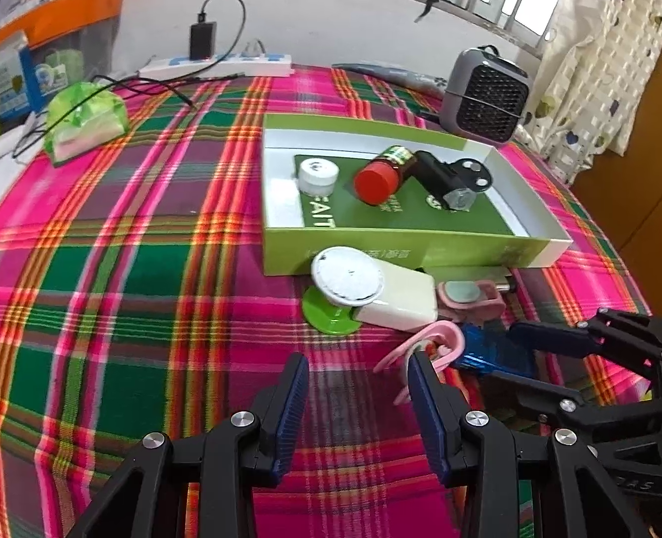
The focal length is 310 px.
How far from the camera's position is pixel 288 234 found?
143mm

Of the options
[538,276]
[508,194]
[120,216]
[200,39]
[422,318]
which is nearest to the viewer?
[422,318]

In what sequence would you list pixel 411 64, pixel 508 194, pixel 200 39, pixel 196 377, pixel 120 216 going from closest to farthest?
1. pixel 196 377
2. pixel 120 216
3. pixel 508 194
4. pixel 200 39
5. pixel 411 64

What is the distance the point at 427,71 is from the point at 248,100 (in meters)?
0.54

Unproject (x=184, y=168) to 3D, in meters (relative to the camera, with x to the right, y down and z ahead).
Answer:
(-0.120, -0.082, 0.221)

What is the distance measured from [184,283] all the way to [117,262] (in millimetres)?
52

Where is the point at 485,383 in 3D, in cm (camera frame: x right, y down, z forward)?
(7.6, 5.7, 13.1)

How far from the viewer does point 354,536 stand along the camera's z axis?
0.296 feet

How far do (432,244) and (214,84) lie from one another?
40.0 cm

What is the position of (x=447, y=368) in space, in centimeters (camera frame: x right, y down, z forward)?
(6.2, 5.3, 14.9)

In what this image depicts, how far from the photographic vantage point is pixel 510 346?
0.15m

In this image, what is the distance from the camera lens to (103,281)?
146mm

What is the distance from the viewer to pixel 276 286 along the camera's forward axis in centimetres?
16.5

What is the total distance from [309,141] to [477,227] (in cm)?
16.3

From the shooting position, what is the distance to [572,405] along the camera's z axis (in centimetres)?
9.1

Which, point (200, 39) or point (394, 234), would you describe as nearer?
point (394, 234)

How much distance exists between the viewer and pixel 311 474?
0.351 feet

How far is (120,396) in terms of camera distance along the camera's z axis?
0.362 feet

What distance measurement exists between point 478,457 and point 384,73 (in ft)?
1.95

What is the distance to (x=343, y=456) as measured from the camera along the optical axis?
0.11 m

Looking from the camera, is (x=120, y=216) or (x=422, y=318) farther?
(x=120, y=216)

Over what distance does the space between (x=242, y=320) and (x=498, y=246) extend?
6.46 inches

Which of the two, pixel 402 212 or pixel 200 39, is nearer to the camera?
pixel 402 212
